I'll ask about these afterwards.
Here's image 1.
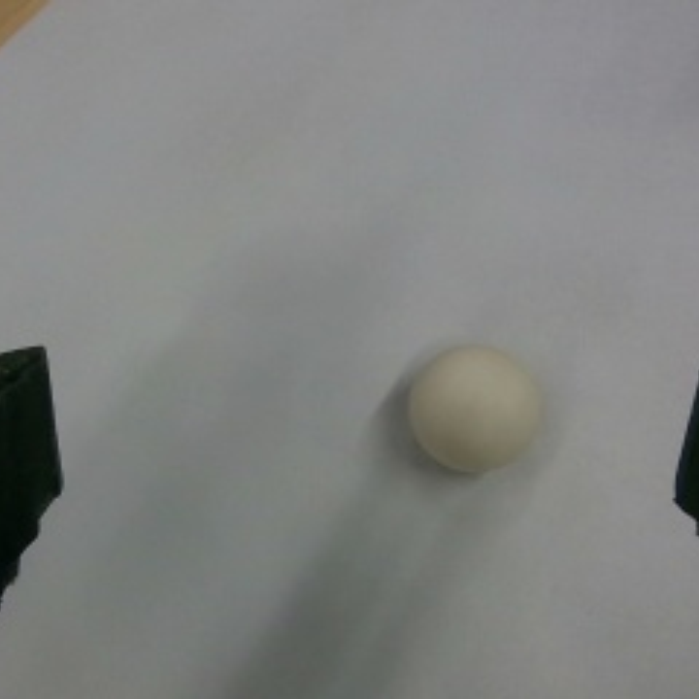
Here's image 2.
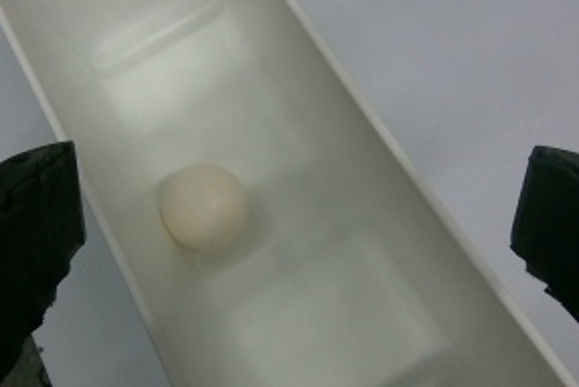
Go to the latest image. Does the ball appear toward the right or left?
Left.
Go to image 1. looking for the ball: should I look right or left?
Right.
